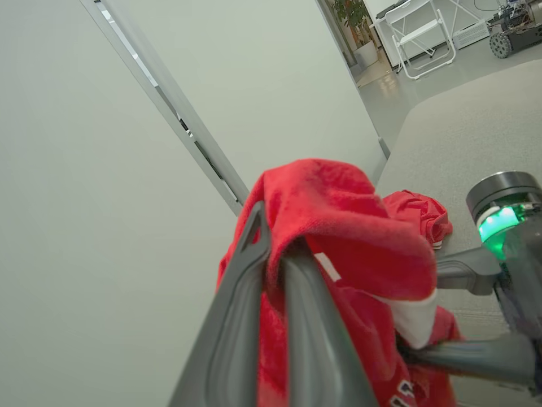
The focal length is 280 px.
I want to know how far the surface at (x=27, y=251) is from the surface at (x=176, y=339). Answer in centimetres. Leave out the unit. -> 29.9
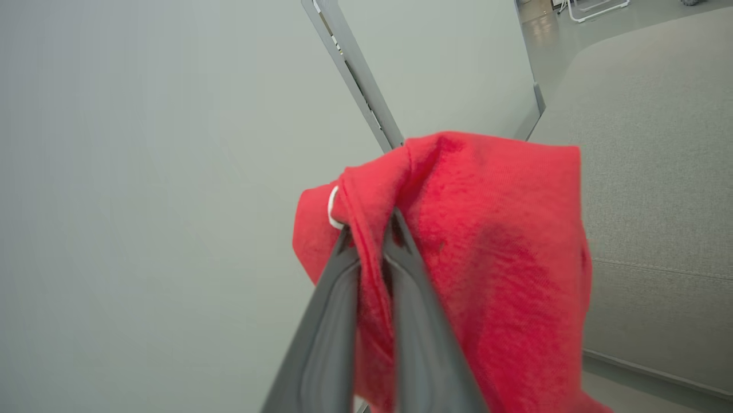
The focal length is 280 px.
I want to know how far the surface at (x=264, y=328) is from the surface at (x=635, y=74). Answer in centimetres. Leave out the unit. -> 93.3
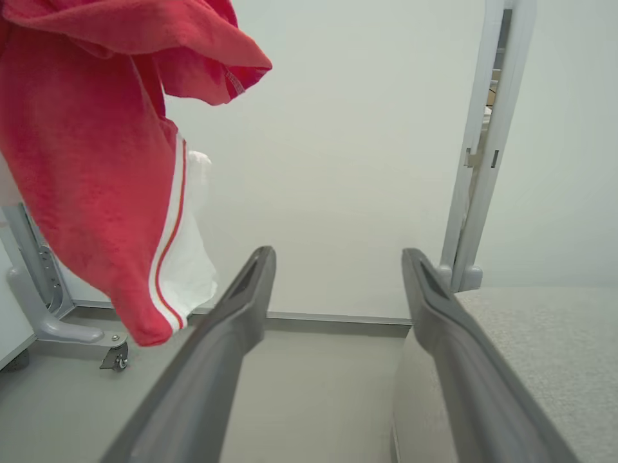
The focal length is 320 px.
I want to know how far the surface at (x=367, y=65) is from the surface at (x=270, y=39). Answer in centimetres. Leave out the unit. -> 16.5
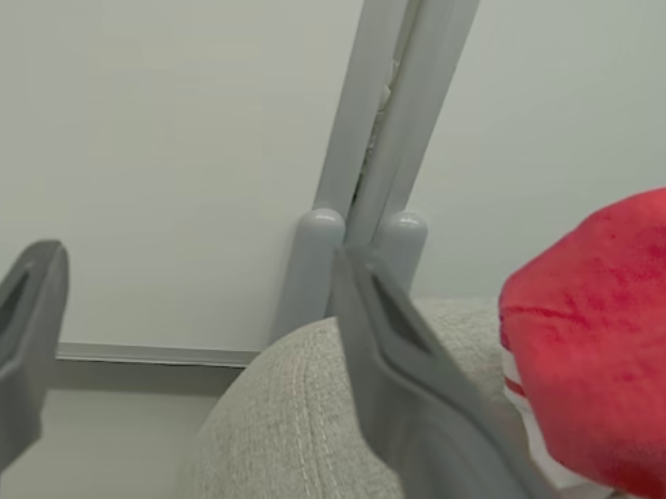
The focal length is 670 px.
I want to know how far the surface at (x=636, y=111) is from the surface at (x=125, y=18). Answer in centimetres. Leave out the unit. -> 30.9
